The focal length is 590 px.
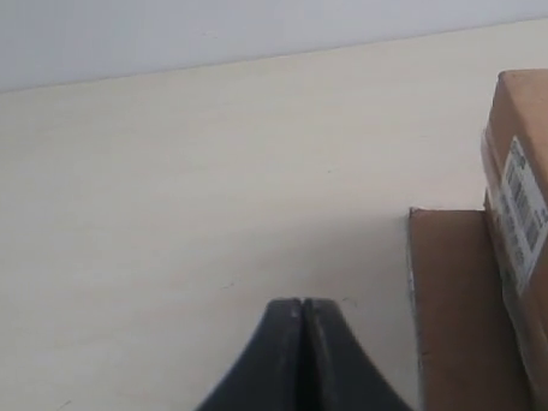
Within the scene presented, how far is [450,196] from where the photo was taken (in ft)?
1.391

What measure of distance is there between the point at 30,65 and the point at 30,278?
31.2cm

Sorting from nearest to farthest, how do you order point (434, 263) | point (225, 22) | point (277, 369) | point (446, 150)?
point (277, 369) < point (434, 263) < point (446, 150) < point (225, 22)

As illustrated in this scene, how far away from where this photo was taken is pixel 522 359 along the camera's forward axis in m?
0.283

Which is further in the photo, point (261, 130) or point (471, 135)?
point (261, 130)

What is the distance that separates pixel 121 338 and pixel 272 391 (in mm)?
292

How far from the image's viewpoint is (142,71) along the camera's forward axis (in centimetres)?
64.9

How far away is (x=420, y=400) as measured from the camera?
0.299m

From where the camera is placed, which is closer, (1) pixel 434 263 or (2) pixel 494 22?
(1) pixel 434 263

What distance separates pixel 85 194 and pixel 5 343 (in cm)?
14.8

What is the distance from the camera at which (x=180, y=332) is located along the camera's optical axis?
354mm

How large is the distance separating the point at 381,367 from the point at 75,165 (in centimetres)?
32.7

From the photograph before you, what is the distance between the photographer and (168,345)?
347 mm

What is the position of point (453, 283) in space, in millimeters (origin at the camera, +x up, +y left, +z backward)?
(-47, -108, -355)

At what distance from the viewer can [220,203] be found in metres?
0.450

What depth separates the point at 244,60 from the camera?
0.651 m

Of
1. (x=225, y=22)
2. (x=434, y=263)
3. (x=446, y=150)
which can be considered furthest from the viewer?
(x=225, y=22)

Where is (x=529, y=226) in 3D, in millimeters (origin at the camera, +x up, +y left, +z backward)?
(-10, -120, -275)

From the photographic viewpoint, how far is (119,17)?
609mm

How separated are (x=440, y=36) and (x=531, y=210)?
0.424 metres

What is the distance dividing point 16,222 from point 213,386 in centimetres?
22.9

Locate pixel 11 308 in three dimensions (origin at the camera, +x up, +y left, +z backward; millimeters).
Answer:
(-64, 165, -387)
